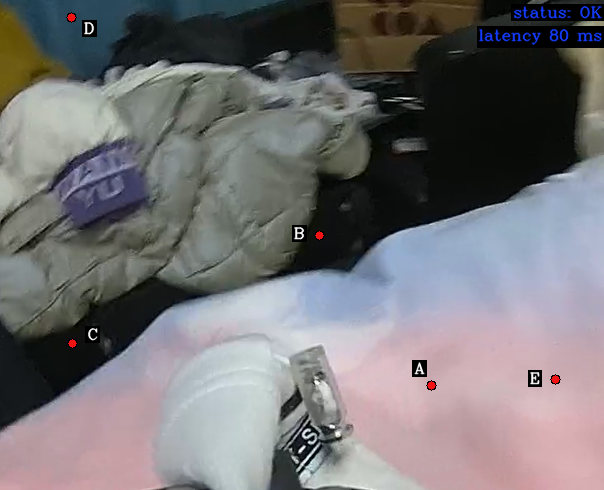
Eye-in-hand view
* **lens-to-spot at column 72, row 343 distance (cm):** 70.4
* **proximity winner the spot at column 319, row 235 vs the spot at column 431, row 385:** spot at column 431, row 385
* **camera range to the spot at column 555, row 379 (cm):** 20.4
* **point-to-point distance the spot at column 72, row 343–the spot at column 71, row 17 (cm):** 78.0
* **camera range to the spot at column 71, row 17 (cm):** 116.0
